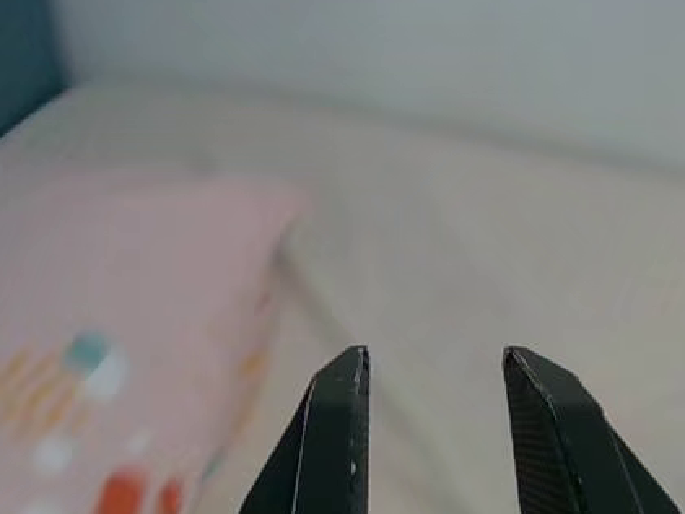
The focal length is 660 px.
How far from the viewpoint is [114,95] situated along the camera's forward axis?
88.7 centimetres

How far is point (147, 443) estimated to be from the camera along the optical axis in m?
0.367

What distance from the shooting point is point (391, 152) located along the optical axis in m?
0.833

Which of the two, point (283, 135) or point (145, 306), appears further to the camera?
point (283, 135)

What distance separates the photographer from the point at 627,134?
86.2 centimetres

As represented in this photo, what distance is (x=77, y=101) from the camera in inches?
34.22

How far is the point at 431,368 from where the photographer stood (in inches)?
21.69

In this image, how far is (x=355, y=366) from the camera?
0.099m

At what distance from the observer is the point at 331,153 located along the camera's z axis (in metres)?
0.816

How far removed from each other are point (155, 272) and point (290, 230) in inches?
7.46

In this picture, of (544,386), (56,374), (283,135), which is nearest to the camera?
(544,386)

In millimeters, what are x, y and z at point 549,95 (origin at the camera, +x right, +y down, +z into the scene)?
(266, -208, 850)

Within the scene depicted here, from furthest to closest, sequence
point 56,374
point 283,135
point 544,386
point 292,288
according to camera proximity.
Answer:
1. point 283,135
2. point 292,288
3. point 56,374
4. point 544,386

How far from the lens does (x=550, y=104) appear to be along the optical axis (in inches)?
33.71

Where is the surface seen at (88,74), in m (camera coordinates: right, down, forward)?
(-0.340, -0.246, 0.929)

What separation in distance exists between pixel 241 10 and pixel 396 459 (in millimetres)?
613

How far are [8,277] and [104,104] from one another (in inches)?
19.94

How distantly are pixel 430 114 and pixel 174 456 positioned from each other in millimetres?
631

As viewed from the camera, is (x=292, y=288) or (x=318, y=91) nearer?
(x=292, y=288)

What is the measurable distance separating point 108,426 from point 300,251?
1.073 feet

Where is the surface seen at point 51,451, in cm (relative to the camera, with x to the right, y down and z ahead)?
(-14.2, 9.6, 33.2)

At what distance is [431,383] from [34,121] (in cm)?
59.0

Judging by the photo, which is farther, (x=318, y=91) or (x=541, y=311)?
(x=318, y=91)
